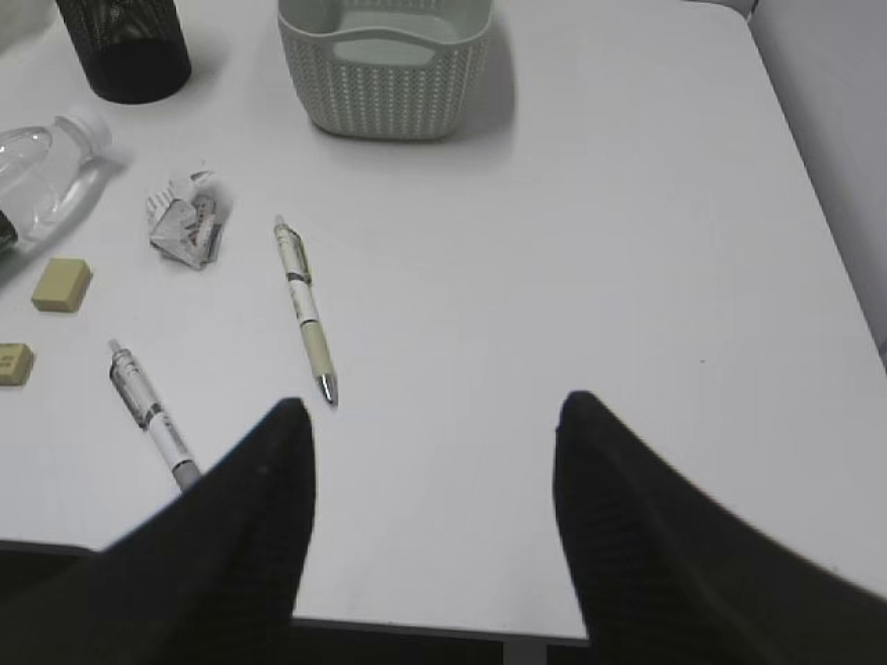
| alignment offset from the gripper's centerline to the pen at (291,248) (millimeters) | left: 89 and down: 73 |
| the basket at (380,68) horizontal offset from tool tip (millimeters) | left: 32 |
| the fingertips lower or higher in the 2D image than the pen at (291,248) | lower |
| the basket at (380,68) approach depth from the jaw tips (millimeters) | 373 |
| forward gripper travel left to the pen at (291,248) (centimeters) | 31 |
